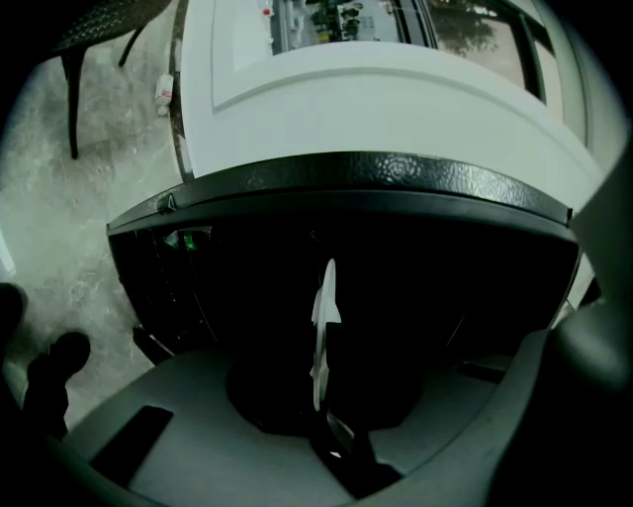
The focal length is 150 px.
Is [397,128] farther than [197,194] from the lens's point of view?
No

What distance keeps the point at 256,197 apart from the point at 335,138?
5.8 centimetres

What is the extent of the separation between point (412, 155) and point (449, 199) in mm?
32

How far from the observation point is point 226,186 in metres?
0.09

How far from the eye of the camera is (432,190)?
0.219 ft

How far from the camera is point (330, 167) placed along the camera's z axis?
0.07 m

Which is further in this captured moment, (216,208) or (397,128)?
(216,208)

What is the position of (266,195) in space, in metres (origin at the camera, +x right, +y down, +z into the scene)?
(-0.033, -0.034, 0.085)

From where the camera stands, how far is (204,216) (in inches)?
3.88

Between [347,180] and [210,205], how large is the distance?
3.90 inches

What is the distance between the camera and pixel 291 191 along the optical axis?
0.08 meters

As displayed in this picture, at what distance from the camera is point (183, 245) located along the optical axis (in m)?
0.19

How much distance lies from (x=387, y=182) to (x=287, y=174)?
5.5 cm

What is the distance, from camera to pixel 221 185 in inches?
3.48

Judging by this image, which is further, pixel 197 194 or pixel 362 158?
pixel 197 194

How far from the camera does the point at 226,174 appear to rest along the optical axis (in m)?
0.09

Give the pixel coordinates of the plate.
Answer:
[321, 332]

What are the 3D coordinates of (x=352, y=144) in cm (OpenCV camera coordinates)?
(1.8, -5.8, 7.0)
